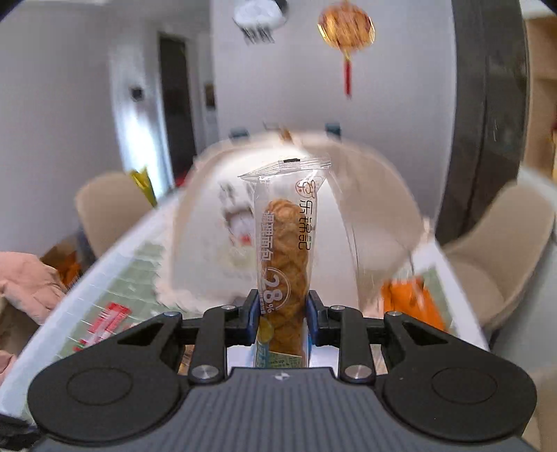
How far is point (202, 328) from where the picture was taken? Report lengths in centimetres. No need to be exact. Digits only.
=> 8
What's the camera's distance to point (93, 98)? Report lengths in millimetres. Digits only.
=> 1674
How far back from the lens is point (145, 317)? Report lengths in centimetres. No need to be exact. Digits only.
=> 42
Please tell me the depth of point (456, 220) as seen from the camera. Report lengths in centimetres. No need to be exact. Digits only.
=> 157
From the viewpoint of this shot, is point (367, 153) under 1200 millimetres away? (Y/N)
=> Y
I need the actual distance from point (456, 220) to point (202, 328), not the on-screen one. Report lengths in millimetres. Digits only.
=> 1981
